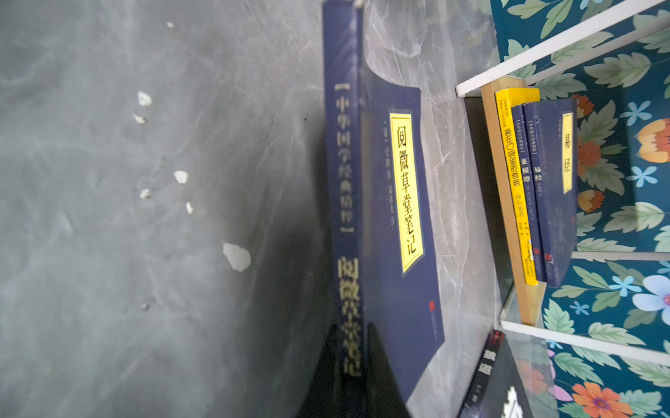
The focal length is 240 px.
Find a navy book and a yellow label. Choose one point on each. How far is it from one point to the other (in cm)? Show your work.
Navy book: pixel (550, 115), depth ≈ 25.2 cm
Yellow label: pixel (401, 119), depth ≈ 14.5 cm
Difference across the image ≈ 18.6 cm
Depth difference = 25.2 - 14.5 = 10.7 cm
Distance = sqrt(difference across the image^2 + depth difference^2) = sqrt(18.6^2 + 10.7^2) = 21.5 cm
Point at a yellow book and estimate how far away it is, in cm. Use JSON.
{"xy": [510, 98], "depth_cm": 24.7}
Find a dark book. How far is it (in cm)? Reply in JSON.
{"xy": [496, 398], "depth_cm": 24.4}
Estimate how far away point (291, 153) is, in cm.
12.1
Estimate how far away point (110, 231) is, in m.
0.07
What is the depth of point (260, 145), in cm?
11.0
